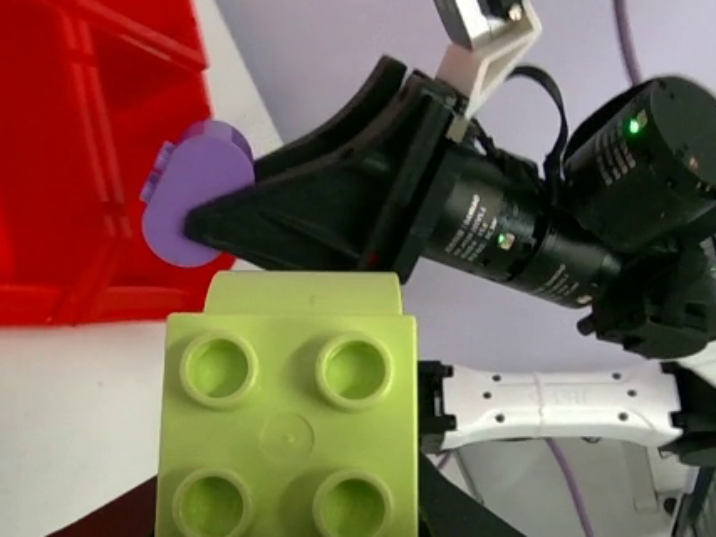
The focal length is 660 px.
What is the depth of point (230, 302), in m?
0.099
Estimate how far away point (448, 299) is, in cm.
84.5
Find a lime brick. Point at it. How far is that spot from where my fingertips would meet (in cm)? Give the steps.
Where the fingertips would meet: pixel (310, 431), depth ≈ 14.9 cm
Lime brick: pixel (284, 484), depth ≈ 8.4 cm
Forward = object depth - fingertip depth = 8.4 - 14.9 = -6.5 cm
Right of the fingertips ≈ -0.1 cm
Down from the fingertips ≈ -0.1 cm
Distance = √(forward² + right² + down²) = √((-6.5)² + (-0.1)² + (-0.1)²) = 6.5 cm
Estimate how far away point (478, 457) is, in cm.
110.5
